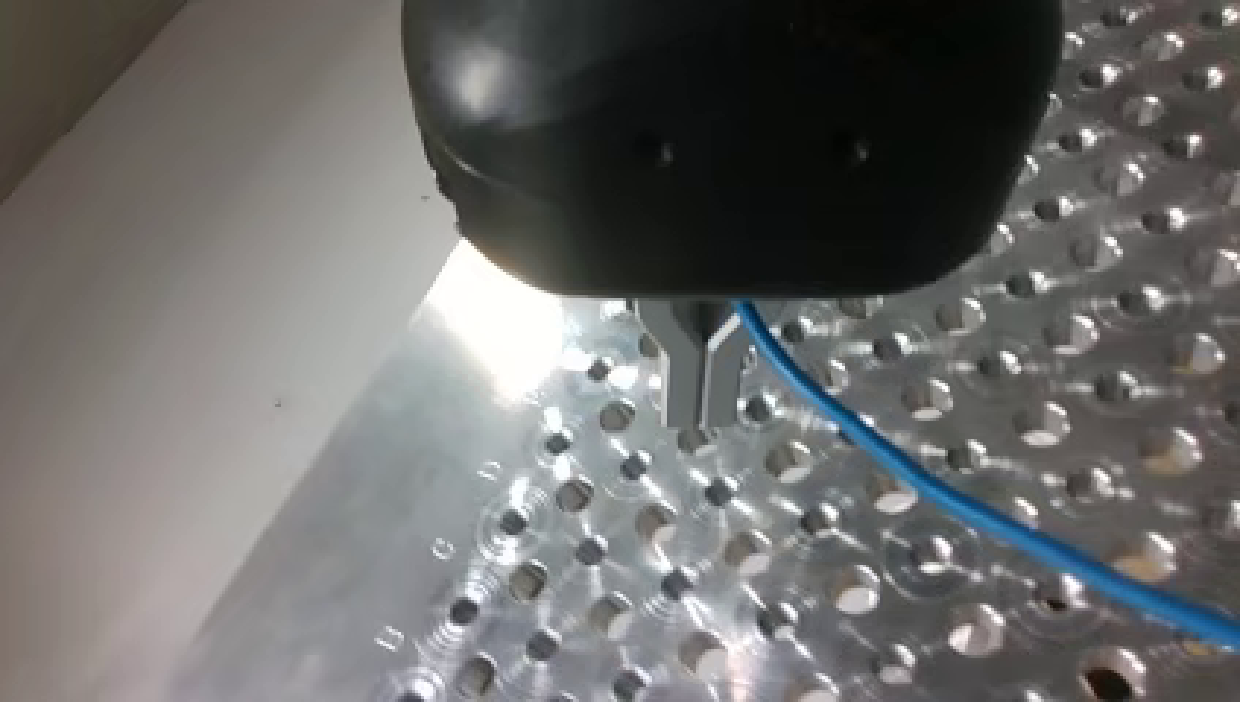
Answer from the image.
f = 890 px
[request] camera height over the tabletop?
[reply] The camera is at 15.1 centimeters.
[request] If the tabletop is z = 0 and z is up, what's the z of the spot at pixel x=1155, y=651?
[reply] It's 0.0 centimeters up.
